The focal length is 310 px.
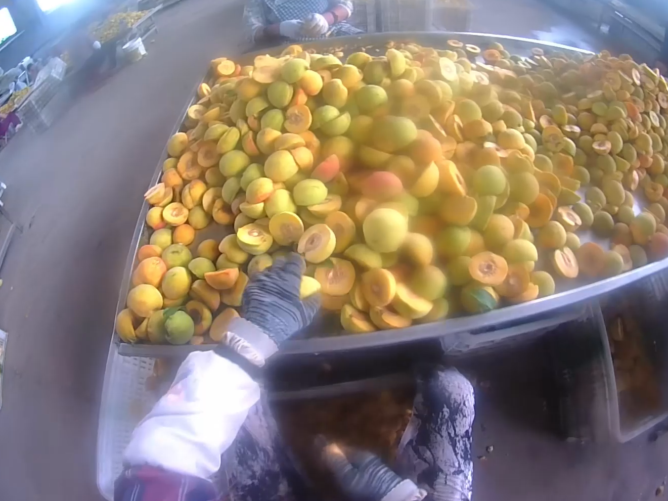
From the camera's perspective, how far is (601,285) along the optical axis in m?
0.421

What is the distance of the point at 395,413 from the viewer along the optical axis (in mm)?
611

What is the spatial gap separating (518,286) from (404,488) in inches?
14.01

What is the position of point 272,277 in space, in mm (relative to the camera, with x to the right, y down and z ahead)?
(-78, 35, 392)

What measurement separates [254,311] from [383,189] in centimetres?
28.9

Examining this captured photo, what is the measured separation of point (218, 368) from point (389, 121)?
0.503 meters

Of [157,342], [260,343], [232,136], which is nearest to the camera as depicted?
[260,343]

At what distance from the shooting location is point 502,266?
427 mm

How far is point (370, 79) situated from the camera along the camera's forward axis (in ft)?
1.965

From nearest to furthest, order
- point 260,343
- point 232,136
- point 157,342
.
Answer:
point 260,343, point 157,342, point 232,136

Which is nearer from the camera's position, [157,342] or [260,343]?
[260,343]

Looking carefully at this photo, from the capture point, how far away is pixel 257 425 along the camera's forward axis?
0.436 metres

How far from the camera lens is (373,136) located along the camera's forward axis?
574 millimetres

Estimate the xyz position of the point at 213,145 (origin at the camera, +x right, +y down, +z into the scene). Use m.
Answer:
(-0.281, -0.240, 0.656)

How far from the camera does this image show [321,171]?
55.5 cm

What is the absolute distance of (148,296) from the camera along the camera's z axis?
474 millimetres

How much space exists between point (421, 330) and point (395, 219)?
0.170 meters

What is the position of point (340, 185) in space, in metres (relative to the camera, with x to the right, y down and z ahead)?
(0.011, -0.120, 0.567)

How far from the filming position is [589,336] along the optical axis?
0.600m

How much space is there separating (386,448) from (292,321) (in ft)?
1.468

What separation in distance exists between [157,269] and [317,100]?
467mm

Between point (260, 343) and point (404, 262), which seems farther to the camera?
point (404, 262)
